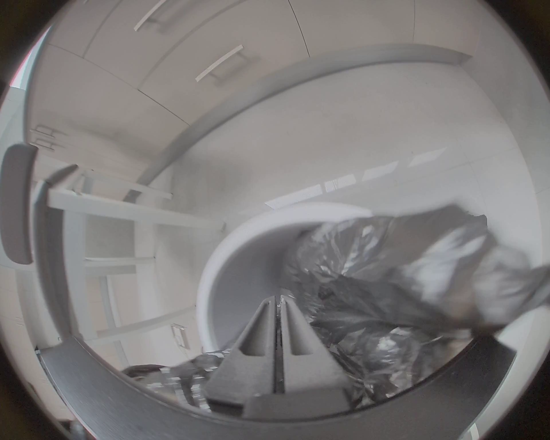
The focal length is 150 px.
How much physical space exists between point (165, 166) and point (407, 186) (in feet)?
3.254

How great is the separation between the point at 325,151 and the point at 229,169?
0.304 meters

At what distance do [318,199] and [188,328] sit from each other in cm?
67.5

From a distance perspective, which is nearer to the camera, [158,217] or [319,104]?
[158,217]

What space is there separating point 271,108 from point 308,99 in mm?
131

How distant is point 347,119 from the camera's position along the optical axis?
1.091ft

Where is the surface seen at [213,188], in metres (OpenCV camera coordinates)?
(-0.215, -0.111, 0.486)

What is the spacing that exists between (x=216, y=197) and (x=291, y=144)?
29.0 cm

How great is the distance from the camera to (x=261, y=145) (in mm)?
429

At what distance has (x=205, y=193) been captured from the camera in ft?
1.638

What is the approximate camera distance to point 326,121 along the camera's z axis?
35.6 cm

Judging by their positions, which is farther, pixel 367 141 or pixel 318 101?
pixel 318 101

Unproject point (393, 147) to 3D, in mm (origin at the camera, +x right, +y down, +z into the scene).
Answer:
(290, -179, 281)

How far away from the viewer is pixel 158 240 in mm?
604

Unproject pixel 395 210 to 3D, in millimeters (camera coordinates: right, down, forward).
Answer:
(264, -23, 270)

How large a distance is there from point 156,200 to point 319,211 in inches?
34.51

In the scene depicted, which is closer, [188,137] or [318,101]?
[318,101]

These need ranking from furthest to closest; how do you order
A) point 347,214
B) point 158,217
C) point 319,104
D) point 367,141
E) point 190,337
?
1. point 190,337
2. point 319,104
3. point 367,141
4. point 158,217
5. point 347,214

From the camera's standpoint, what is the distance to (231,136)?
0.488 m

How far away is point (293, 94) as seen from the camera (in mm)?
411

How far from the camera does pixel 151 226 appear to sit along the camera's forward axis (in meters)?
0.652

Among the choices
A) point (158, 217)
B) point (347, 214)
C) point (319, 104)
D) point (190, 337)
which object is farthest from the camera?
point (190, 337)

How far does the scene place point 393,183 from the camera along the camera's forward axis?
0.909ft
